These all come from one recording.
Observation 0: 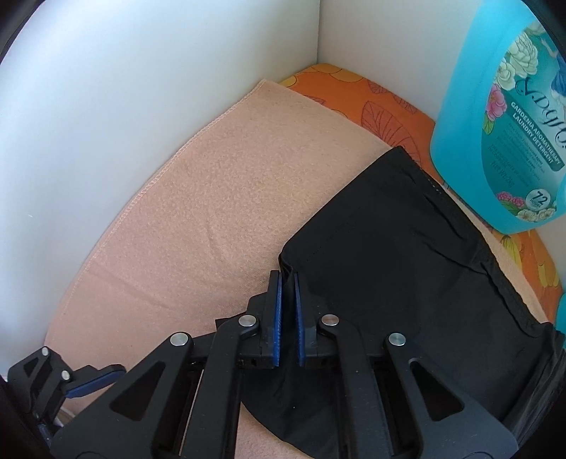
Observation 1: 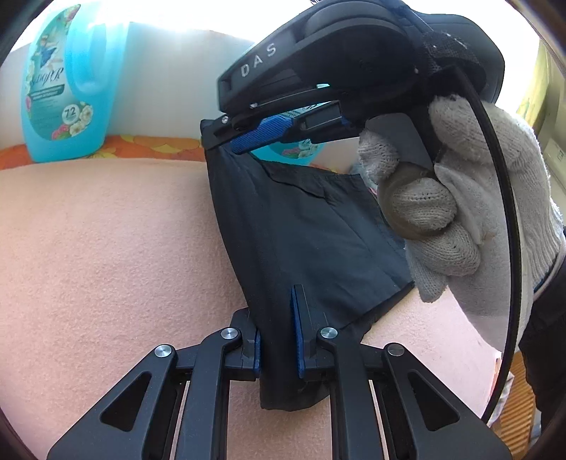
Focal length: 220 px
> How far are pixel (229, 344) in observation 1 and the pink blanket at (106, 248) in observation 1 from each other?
Around 149 millimetres, point to point.
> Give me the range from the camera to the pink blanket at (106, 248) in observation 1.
142 millimetres from the camera.
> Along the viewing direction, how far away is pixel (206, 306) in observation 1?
About 155 millimetres from the camera.
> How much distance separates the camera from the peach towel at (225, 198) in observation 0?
157 millimetres or so.
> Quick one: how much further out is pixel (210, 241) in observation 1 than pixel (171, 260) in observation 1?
It's 31 millimetres deeper.
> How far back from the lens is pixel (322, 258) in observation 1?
220 millimetres or so.
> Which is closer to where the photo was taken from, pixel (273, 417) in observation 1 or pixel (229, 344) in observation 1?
I'd say pixel (229, 344) in observation 1.
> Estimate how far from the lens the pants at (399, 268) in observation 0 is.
Approximately 134 millimetres.
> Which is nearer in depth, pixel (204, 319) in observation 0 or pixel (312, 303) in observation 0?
The closer one is pixel (312, 303) in observation 0.
